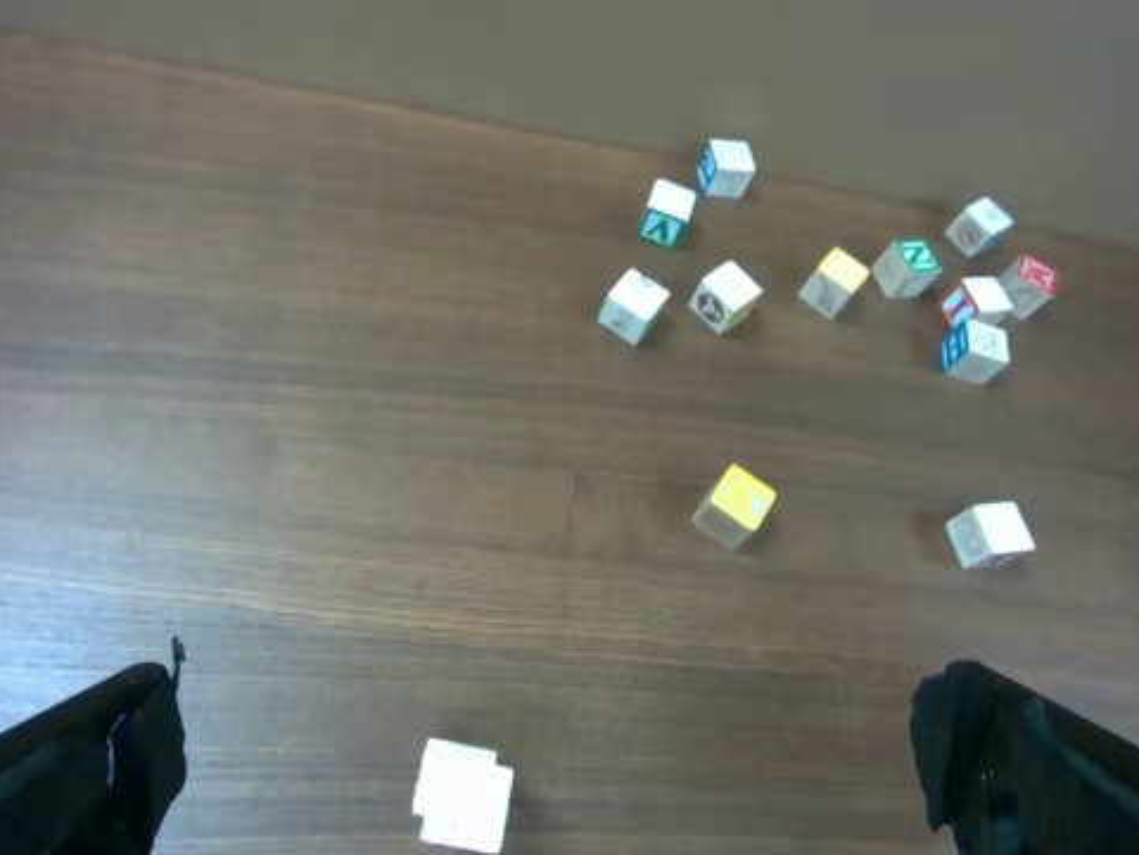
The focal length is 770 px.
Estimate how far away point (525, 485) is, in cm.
43.0
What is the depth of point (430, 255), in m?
0.495
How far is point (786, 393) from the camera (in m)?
0.500
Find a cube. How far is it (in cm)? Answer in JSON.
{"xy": [985, 530], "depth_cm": 44.4}
